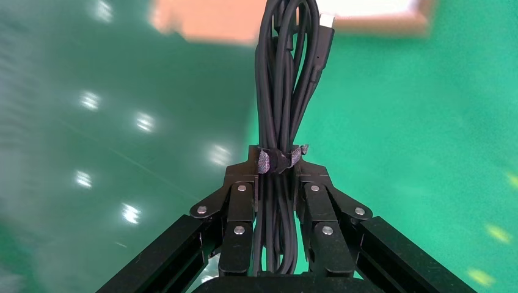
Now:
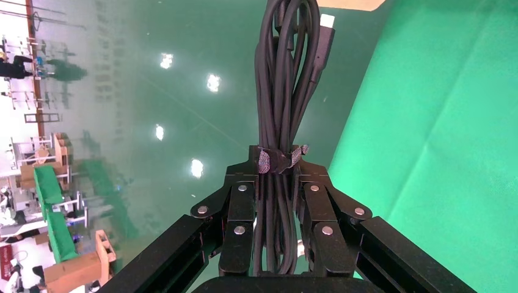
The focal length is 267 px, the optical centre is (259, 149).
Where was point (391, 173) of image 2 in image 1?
hidden
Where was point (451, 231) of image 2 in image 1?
hidden
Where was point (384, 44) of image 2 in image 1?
hidden
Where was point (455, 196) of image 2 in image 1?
hidden
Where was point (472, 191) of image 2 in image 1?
hidden
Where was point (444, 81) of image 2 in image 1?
[313, 107]
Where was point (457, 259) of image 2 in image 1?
hidden
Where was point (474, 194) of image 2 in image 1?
hidden
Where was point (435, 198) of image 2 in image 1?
hidden
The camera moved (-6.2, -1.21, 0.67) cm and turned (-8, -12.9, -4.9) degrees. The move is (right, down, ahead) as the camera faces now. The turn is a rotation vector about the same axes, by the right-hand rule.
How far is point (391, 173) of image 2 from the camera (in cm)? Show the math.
Same point in image 1: hidden, so can't triangulate
Depth ≈ 36.3 cm
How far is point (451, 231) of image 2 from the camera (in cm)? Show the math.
Same point in image 1: hidden, so can't triangulate
Depth ≈ 32.0 cm
